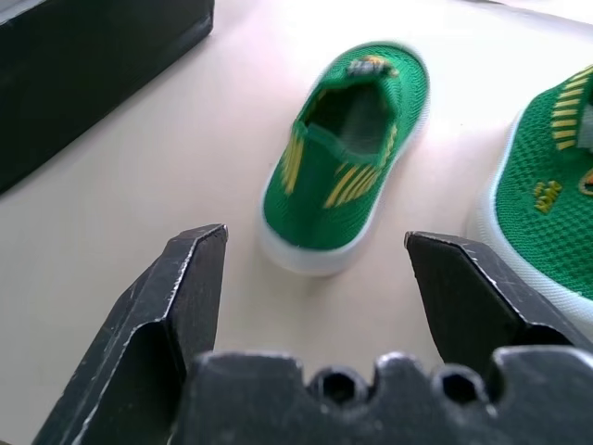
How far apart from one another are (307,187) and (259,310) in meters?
0.064

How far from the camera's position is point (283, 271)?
0.177 meters

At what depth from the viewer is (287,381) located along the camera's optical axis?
0.174ft

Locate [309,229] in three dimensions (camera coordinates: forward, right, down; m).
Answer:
(0.154, 0.007, 0.003)

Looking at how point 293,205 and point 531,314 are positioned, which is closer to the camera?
point 531,314

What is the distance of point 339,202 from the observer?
0.481 feet

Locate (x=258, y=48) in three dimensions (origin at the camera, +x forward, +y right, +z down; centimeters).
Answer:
(25.2, -2.4, -12.1)

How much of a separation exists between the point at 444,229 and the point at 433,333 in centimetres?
10.2

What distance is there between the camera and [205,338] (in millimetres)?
75

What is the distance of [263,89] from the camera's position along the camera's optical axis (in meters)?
0.235

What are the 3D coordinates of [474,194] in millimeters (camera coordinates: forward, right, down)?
(188, 95, -15)

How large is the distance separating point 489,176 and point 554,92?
48 millimetres

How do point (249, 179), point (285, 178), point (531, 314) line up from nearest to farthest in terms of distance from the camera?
point (531, 314) → point (285, 178) → point (249, 179)

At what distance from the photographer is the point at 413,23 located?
252mm

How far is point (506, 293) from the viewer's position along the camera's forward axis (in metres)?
0.065

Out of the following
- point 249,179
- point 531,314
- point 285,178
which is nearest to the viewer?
point 531,314

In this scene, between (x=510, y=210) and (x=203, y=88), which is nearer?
(x=510, y=210)

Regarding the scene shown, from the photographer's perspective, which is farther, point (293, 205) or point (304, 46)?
point (304, 46)

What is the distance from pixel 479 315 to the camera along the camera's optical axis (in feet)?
0.227

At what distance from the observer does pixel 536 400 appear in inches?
2.00

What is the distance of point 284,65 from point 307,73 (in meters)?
0.017

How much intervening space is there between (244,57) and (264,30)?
3.0 cm
